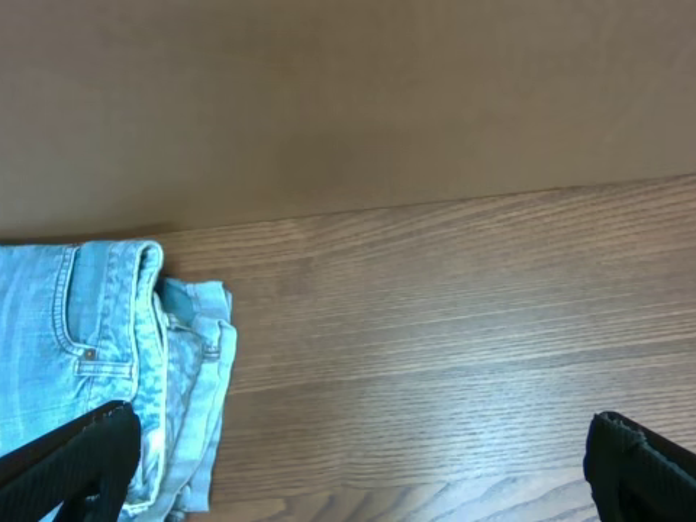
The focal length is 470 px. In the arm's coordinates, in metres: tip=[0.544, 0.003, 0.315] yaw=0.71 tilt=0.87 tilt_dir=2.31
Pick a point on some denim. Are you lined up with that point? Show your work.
Denim: at (55, 331)
Where the gripper would land if lowered vertically: (378, 458)
Gap right in the picture ≈ -0.273 m
Gap up in the picture ≈ 0.096 m
Picture right, in the arm's axes = (cos(yaw), sin(yaw)) = (cos(0.71), sin(0.71)) = (0.758, 0.652)
Picture up, in the arm's axes = (-sin(yaw), cos(yaw)) = (-0.652, 0.758)
Move = gap right · picture right + gap up · picture up = -0.273 · (0.758, 0.652) + 0.096 · (-0.652, 0.758) = (-0.270, -0.105) m
Goal = tip + move = (0.544, 0.003) + (-0.270, -0.105) = (0.274, -0.102) m
Length of the move = √((-0.270)² + (-0.105)²) = 0.290 m
Lined up (within 0.02 m)? 0.290 ≥ 0.02, so no
